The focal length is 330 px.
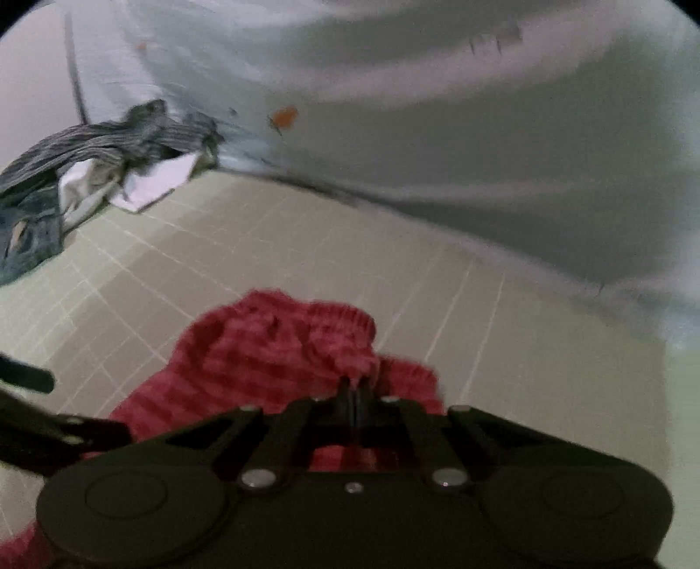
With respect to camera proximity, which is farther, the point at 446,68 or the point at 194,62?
the point at 194,62

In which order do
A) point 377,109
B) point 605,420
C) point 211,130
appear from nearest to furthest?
point 605,420
point 377,109
point 211,130

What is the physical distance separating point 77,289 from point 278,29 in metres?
0.405

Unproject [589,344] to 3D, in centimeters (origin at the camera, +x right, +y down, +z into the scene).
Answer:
(23.9, 4.1, 26.8)

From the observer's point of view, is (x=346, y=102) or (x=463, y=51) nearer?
(x=463, y=51)

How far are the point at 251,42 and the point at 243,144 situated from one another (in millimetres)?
184

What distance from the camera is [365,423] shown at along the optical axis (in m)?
0.090

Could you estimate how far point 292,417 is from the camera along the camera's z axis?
82mm

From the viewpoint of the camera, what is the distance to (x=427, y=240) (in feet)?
1.221

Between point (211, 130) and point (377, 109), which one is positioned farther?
point (211, 130)

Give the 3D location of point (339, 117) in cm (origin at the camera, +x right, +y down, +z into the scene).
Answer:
(-2.0, -22.0, 33.8)

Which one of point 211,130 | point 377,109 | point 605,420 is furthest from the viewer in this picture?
point 211,130

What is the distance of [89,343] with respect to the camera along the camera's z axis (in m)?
0.244

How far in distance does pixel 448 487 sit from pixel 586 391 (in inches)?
10.48

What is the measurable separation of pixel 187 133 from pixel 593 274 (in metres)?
0.656

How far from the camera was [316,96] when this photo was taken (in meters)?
0.331

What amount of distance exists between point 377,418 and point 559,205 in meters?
0.296

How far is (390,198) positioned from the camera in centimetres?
38.4

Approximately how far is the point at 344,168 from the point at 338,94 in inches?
3.93

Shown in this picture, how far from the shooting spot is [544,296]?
0.314 meters

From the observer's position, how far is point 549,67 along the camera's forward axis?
7.26 inches

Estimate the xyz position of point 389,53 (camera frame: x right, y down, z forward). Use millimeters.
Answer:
(33, -251, 253)

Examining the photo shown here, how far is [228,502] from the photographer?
46 millimetres
